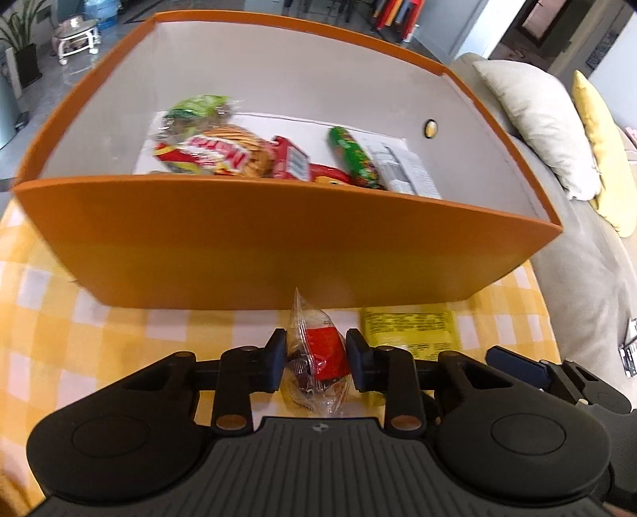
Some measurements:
1. Along the viewing direction, how far away is the open orange box near (279,247)?
0.120 meters.
2. Tell me how far into the scene the red label near (321,354) sits, measured from the camera.
0.133 meters.
3. I need to know which of the white wrapper near (402,171) and the surface at (133,230) is farther from the camera.
The white wrapper near (402,171).
4. What's the range from the camera to the red packet near (295,161)?
0.203 meters.
